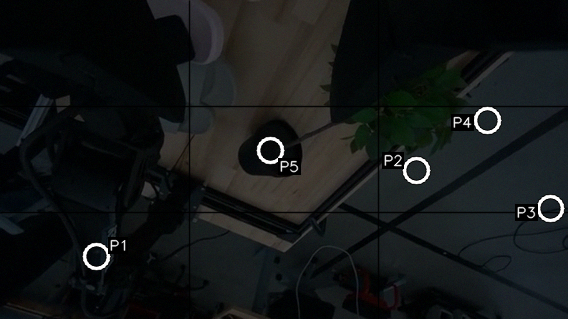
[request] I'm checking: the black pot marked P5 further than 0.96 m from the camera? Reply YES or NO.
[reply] NO
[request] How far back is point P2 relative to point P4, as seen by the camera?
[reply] 0.31 m
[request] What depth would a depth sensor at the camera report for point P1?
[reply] 0.36 m
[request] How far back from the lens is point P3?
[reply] 1.78 m
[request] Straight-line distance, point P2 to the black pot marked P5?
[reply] 1.46 m
